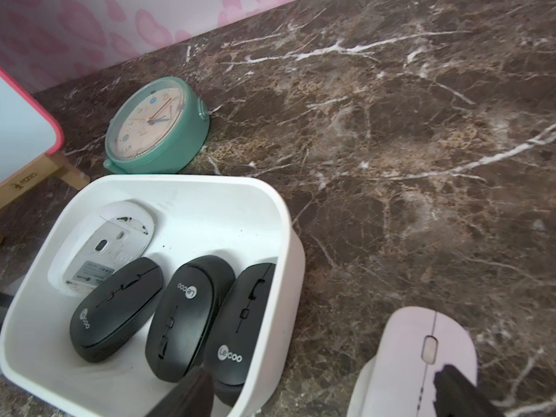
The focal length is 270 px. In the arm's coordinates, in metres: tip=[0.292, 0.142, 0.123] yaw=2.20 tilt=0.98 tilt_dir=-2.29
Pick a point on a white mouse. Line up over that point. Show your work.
White mouse: at (391, 415)
Spot straight below the gripper: (364, 383)
Error right in the image ~ 0.015 m
Error up in the image ~ -0.015 m
Image right, in the arm's axes = (cos(yaw), sin(yaw)) = (cos(2.20), sin(2.20)) = (-0.589, 0.808)
Image up, in the arm's axes = (-sin(yaw), cos(yaw)) = (-0.808, -0.589)
Move = error right * image right + error up * image up = 0.015 * (-0.589, 0.808) + (-0.015) * (-0.808, -0.589) = (0.003, 0.021) m
Goal = tip + move = (0.292, 0.142) + (0.003, 0.021) = (0.295, 0.163) m
Distance to move = sqrt(0.003**2 + 0.021**2) = 0.021 m
Already lined up (within 0.02 m)? 0.021 >= 0.02, so no
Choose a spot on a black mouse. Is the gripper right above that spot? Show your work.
Black mouse: at (200, 282)
Spot straight below the gripper: (364, 383)
Error right in the image ~ -0.127 m
Error up in the image ~ 0.067 m
Image right, in the arm's axes = (cos(yaw), sin(yaw)) = (cos(2.20), sin(2.20)) = (-0.589, 0.808)
Image up, in the arm's axes = (-sin(yaw), cos(yaw)) = (-0.808, -0.589)
Move = error right * image right + error up * image up = -0.127 * (-0.589, 0.808) + 0.067 * (-0.808, -0.589) = (0.021, -0.142) m
Goal = tip + move = (0.292, 0.142) + (0.021, -0.142) = (0.313, 0.000) m
Distance to move = sqrt(0.021**2 + (-0.142)**2) = 0.144 m
Lined up (within 0.02 m)? 0.144 >= 0.02, so no
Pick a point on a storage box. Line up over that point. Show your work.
Storage box: at (225, 216)
Spot straight below the gripper: (364, 383)
Error right in the image ~ -0.123 m
Error up in the image ~ 0.129 m
Image right, in the arm's axes = (cos(yaw), sin(yaw)) = (cos(2.20), sin(2.20)) = (-0.589, 0.808)
Image up, in the arm's axes = (-sin(yaw), cos(yaw)) = (-0.808, -0.589)
Move = error right * image right + error up * image up = -0.123 * (-0.589, 0.808) + 0.129 * (-0.808, -0.589) = (-0.032, -0.175) m
Goal = tip + move = (0.292, 0.142) + (-0.032, -0.175) = (0.260, -0.033) m
Distance to move = sqrt((-0.032)**2 + (-0.175)**2) = 0.178 m
Already lined up (within 0.02 m)? 0.178 >= 0.02, so no
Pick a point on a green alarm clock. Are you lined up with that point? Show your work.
Green alarm clock: at (160, 125)
Spot straight below the gripper: (364, 383)
Error right in the image ~ -0.219 m
Error up in the image ~ 0.247 m
Image right, in the arm's axes = (cos(yaw), sin(yaw)) = (cos(2.20), sin(2.20)) = (-0.589, 0.808)
Image up, in the arm's axes = (-sin(yaw), cos(yaw)) = (-0.808, -0.589)
Move = error right * image right + error up * image up = -0.219 * (-0.589, 0.808) + 0.247 * (-0.808, -0.589) = (-0.071, -0.322) m
Goal = tip + move = (0.292, 0.142) + (-0.071, -0.322) = (0.221, -0.180) m
Distance to move = sqrt((-0.071)**2 + (-0.322)**2) = 0.330 m
Lined up (within 0.02 m)? 0.330 >= 0.02, so no
